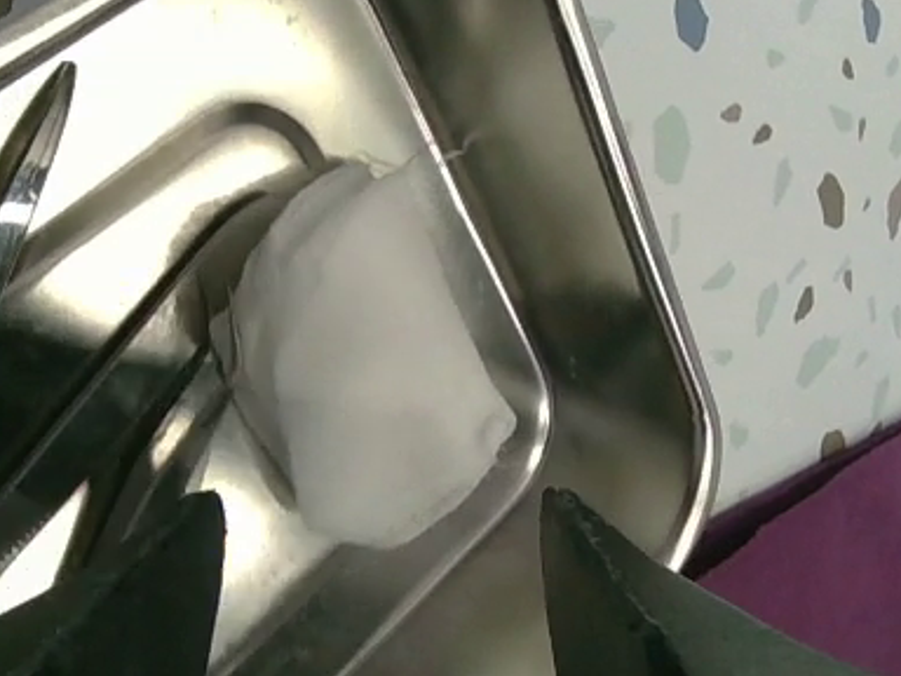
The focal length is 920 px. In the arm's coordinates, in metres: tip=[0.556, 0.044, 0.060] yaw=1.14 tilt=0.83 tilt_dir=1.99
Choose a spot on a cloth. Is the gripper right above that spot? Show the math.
Cloth: pixel (364, 390)
Where the gripper would land: (305, 453)
Gap right in the image ≈ 0.013 m
Gap up in the image ≈ 0.010 m
Image right, in the arm's axes = (cos(yaw), sin(yaw)) = (cos(1.14), sin(1.14)) = (0.418, 0.909)
Image up, in the arm's axes = (-sin(yaw), cos(yaw)) = (-0.909, 0.418)
Move = gap right × image right + gap up × image up = 0.013 × (0.418, 0.909) + 0.010 × (-0.909, 0.418) = (-0.004, 0.016) m
New position = tip + move = (0.556, 0.044) + (-0.004, 0.016) = (0.552, 0.060) m
Length of the move = √((-0.004)² + 0.016²) = 0.016 m
Lined up (within 0.02 m)? 0.016 < 0.02, so yes
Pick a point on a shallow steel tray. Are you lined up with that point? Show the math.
Shallow steel tray: pixel (369, 1)
Where the gripper would land: (305, 453)
Gap right in the image ≈ 0.023 m
Gap up in the image ≈ 0.082 m
Image right, in the arm's axes = (cos(yaw), sin(yaw)) = (cos(1.14), sin(1.14)) = (0.418, 0.909)
Image up, in the arm's axes = (-sin(yaw), cos(yaw)) = (-0.909, 0.418)
Move = gap right × image right + gap up × image up = 0.023 × (0.418, 0.909) + 0.082 × (-0.909, 0.418) = (-0.065, 0.055) m
New position = tip + move = (0.556, 0.044) + (-0.065, 0.055) = (0.491, 0.099) m
Length of the move = √((-0.065)² + 0.055²) = 0.085 m
Lined up (within 0.02 m)? 0.085 ≥ 0.02, so no
